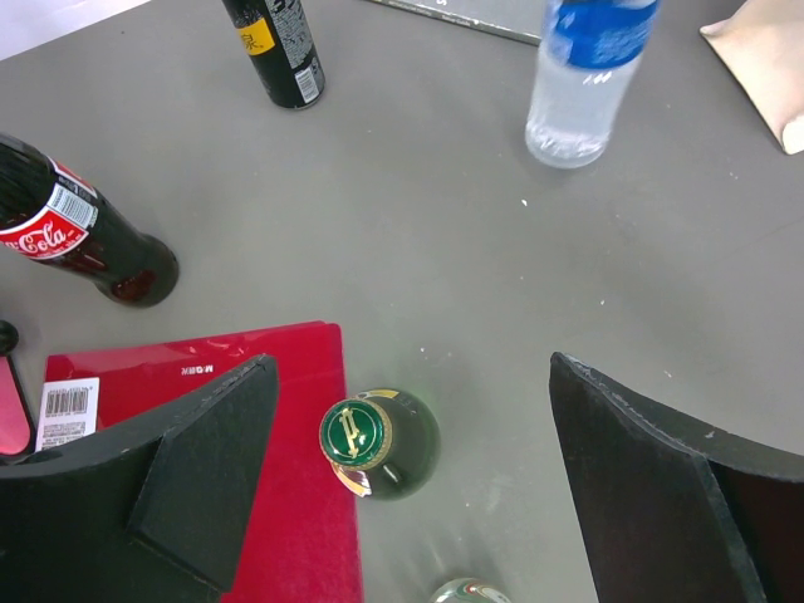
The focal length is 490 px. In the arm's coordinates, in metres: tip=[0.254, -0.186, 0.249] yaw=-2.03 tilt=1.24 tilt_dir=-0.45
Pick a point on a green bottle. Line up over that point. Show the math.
Green bottle: at (381, 440)
Spot straight below the gripper: (424, 420)
Offset right in the picture ≈ -0.015 m
Offset up in the picture ≈ -0.016 m
Picture right, in the arm's axes = (cos(yaw), sin(yaw)) = (cos(-2.03), sin(-2.03)) = (-0.443, -0.896)
Picture up, in the arm's axes = (-sin(yaw), cos(yaw)) = (0.896, -0.443)
Move = offset right × picture right + offset up × picture up = -0.015 × (-0.443, -0.896) + (-0.016) × (0.896, -0.443) = (-0.008, 0.021) m
Goal = tip + move = (0.254, -0.186) + (-0.008, 0.021) = (0.246, -0.165) m
Length of the move = √((-0.008)² + 0.021²) = 0.022 m
Already lined up (within 0.02 m)? 0.022 ≥ 0.02, so no
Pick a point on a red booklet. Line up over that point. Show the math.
Red booklet: at (299, 558)
Spot straight below the gripper: (424, 420)
Offset right in the picture ≈ -0.092 m
Offset up in the picture ≈ -0.080 m
Picture right, in the arm's axes = (cos(yaw), sin(yaw)) = (cos(-2.03), sin(-2.03)) = (-0.443, -0.896)
Picture up, in the arm's axes = (-sin(yaw), cos(yaw)) = (0.896, -0.443)
Move = offset right × picture right + offset up × picture up = -0.092 × (-0.443, -0.896) + (-0.080) × (0.896, -0.443) = (-0.031, 0.118) m
Goal = tip + move = (0.254, -0.186) + (-0.031, 0.118) = (0.223, -0.068) m
Length of the move = √((-0.031)² + 0.118²) = 0.122 m
Already lined up (within 0.02 m)? 0.122 ≥ 0.02, so no
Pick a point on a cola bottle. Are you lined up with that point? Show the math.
Cola bottle: at (59, 222)
Spot straight below the gripper: (424, 420)
Offset right in the picture ≈ -0.216 m
Offset up in the picture ≈ 0.113 m
Picture right, in the arm's axes = (cos(yaw), sin(yaw)) = (cos(-2.03), sin(-2.03)) = (-0.443, -0.896)
Picture up, in the arm's axes = (-sin(yaw), cos(yaw)) = (0.896, -0.443)
Move = offset right × picture right + offset up × picture up = -0.216 × (-0.443, -0.896) + 0.113 × (0.896, -0.443) = (0.197, 0.143) m
Goal = tip + move = (0.254, -0.186) + (0.197, 0.143) = (0.451, -0.043) m
Length of the move = √(0.197² + 0.143²) = 0.243 m
Lined up (within 0.02 m)? 0.243 ≥ 0.02, so no
